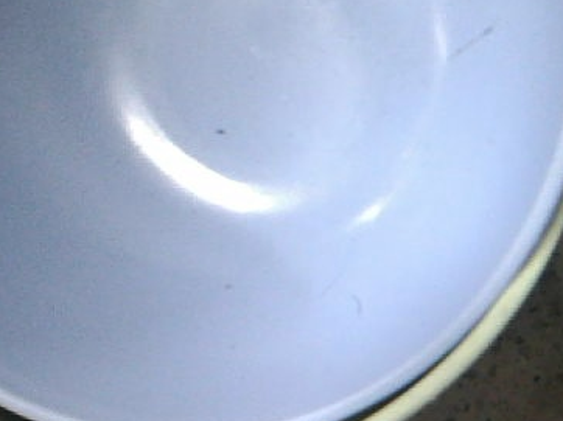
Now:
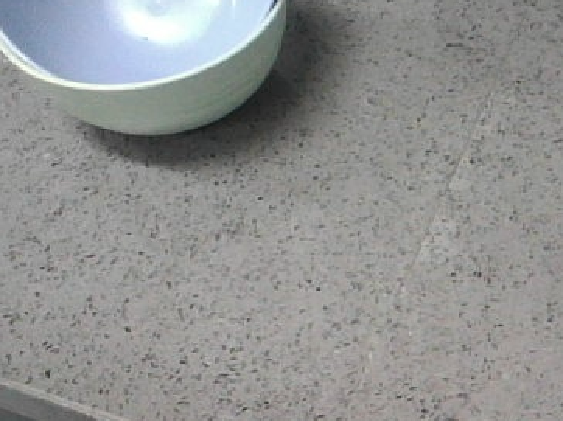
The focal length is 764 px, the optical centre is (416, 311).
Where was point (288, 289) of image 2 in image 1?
out of view
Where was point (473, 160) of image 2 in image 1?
out of view
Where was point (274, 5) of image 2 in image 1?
[530, 253]
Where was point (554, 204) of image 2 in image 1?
out of view
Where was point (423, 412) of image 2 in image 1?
out of view
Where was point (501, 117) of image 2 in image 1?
out of view
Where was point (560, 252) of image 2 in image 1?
out of view
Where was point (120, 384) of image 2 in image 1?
out of view
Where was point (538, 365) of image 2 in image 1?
out of view
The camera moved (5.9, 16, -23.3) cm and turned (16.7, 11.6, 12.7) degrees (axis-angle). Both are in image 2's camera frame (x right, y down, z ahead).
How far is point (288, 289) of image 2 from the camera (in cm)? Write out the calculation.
In image 1: out of view, so can't triangulate
Depth ≈ 33.2 cm
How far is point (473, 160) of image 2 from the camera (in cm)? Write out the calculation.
In image 1: out of view, so can't triangulate
Depth ≈ 36.8 cm
